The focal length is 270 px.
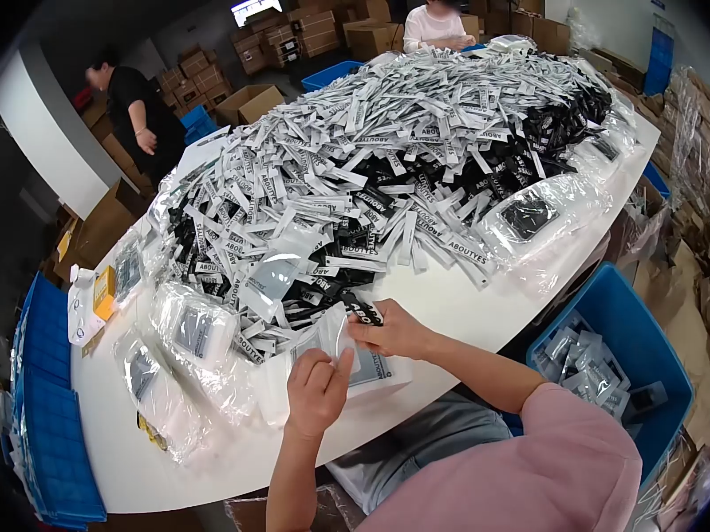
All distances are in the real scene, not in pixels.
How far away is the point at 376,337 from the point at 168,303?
0.522m

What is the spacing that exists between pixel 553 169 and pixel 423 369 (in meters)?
0.546

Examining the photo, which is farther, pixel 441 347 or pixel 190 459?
pixel 190 459

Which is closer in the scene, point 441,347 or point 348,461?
point 441,347

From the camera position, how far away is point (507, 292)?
1.512ft

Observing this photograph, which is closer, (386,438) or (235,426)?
(235,426)

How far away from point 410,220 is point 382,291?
16.7 cm

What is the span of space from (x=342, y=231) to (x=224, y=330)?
0.312 metres

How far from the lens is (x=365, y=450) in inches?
20.14

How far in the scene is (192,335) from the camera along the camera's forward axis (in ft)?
1.525

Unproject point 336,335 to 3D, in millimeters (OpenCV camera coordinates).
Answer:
(-25, 92, 355)

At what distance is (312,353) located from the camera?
31.1cm

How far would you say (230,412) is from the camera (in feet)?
1.372

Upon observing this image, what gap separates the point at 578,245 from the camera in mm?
424

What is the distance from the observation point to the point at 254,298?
512mm

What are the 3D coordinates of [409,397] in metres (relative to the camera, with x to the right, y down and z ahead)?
(0.092, 0.225, 0.420)

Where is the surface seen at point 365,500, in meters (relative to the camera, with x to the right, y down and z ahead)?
(0.017, 0.503, 0.420)

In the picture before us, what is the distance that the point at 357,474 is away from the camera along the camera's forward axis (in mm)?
459

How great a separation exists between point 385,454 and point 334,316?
0.375 metres

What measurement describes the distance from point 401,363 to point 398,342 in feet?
0.548

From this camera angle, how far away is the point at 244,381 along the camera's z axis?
1.485 feet
